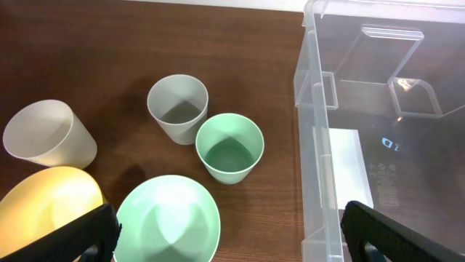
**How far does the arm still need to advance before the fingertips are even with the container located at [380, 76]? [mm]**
339 millimetres.

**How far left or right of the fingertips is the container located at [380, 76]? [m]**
Right 0.257 metres.

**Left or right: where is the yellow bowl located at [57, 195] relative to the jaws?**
Left.

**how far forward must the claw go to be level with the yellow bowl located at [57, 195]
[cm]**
17.2 centimetres.

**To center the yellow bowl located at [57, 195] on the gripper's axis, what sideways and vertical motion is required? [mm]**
Left 235 millimetres and down 142 millimetres.

